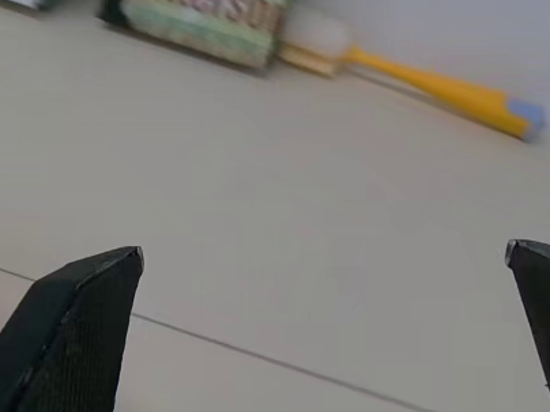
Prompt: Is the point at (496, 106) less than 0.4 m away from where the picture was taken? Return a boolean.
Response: False

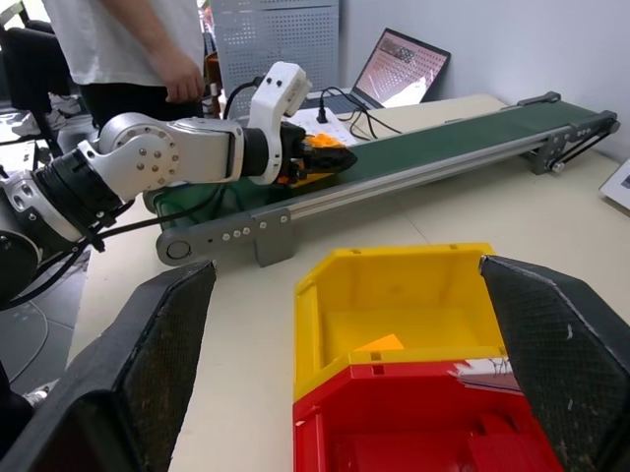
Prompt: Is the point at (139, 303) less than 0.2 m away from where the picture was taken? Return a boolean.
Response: True

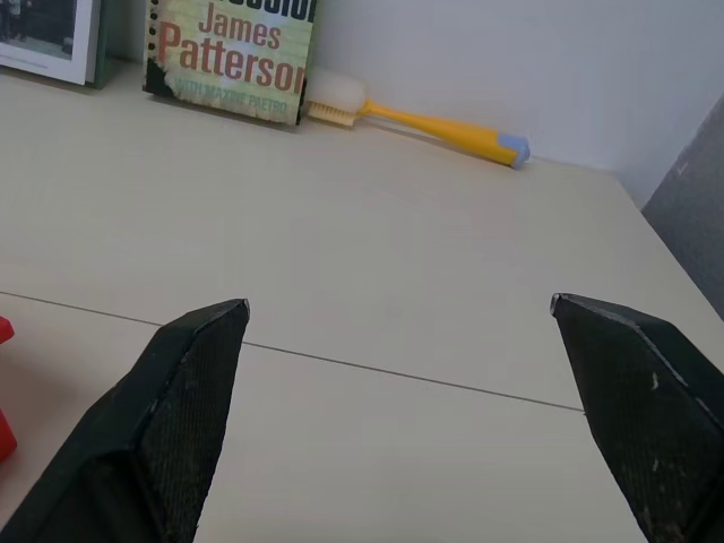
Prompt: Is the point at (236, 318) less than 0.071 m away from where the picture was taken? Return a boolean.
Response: False

